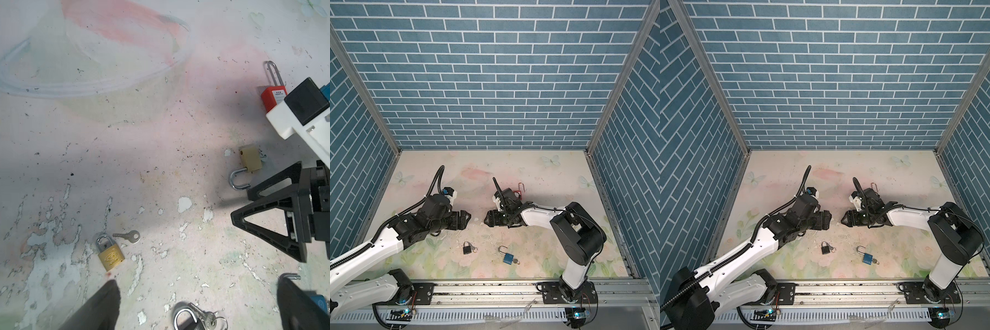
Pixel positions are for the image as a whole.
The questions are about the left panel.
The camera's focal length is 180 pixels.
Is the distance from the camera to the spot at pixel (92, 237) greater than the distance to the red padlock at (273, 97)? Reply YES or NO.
NO

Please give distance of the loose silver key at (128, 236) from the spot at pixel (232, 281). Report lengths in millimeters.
The distance of the loose silver key at (128, 236) from the spot at pixel (232, 281) is about 144 millimeters.

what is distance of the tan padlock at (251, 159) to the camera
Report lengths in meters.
The depth of the tan padlock at (251, 159) is 0.264 meters.

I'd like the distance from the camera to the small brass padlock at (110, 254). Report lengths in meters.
The depth of the small brass padlock at (110, 254) is 0.206 meters.

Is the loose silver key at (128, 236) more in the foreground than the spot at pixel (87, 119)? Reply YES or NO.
YES

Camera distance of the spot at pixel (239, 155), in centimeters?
Along the camera's viewing axis, the spot at pixel (239, 155) is 27.4 centimeters out.

